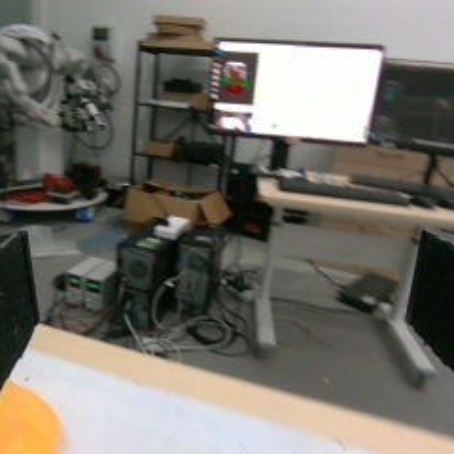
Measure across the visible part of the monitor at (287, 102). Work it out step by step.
True size ~ 61.8 cm
Edges: (211, 99), (372, 107)
Apparent size = sqrt((372 - 211)**2 + (107 - 99)**2) = 161 px
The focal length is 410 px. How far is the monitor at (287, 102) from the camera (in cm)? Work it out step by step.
Distance = focal length * true size / apparent size = 410 * 61.8 / 161 = 157.4 cm
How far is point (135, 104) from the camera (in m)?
3.144
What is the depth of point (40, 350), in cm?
47.1
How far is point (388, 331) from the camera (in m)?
1.857
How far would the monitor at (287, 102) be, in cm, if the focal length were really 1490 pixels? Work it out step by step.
Distance = focal length * true size / apparent size = 1490 * 61.8 / 161 = 571.9 cm
